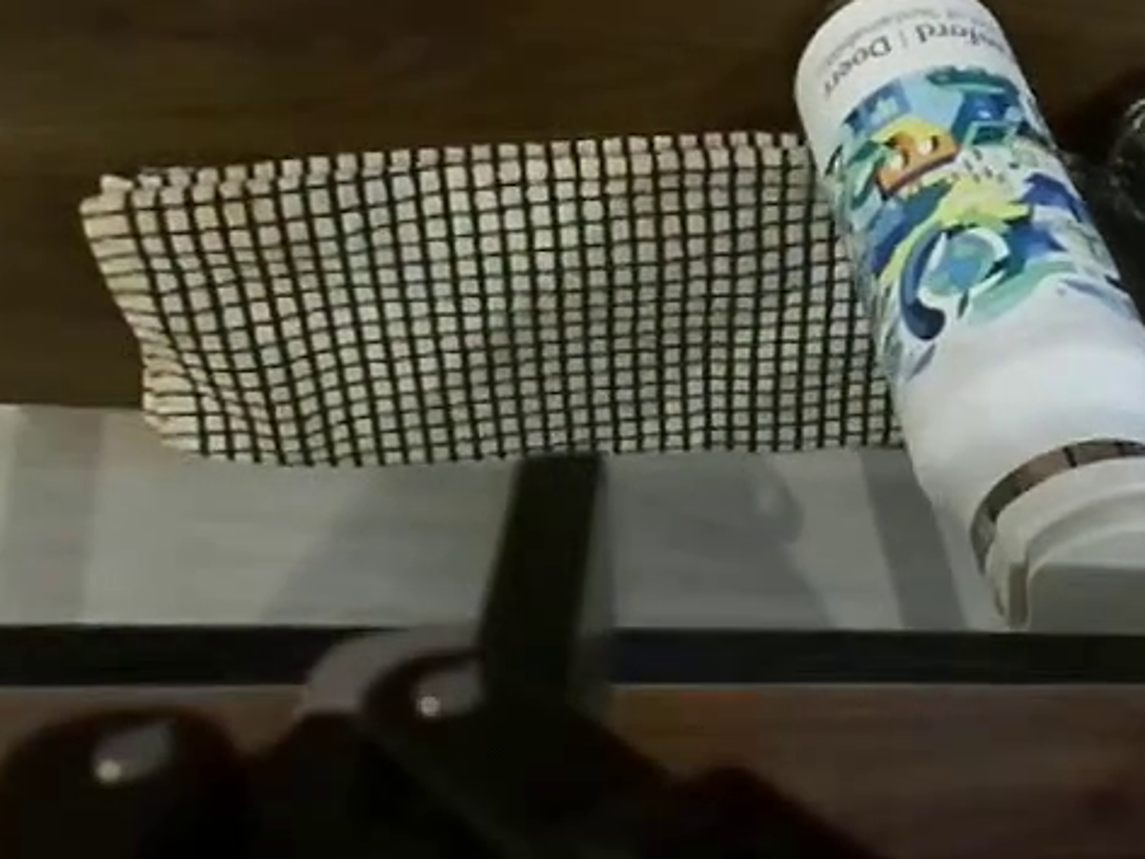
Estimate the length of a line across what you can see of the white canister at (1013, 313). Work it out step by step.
Physical size ≈ 7.0 cm
Endpoints: (887, 374), (1112, 266)
Size in pixels = sqrt((1112 - 887)^2 + (374 - 266)^2) = 250 px
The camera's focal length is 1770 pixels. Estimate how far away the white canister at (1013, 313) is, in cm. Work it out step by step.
Depth = focal length * physical size / size in pixels = 1770 * 7.0 / 250 = 49.6 cm
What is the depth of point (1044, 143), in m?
0.55
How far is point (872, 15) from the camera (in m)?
0.59
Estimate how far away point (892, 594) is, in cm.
85.0
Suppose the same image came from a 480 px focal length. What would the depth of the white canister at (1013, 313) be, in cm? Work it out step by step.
Depth = focal length * physical size / size in pixels = 480 * 7.0 / 250 = 13.4 cm
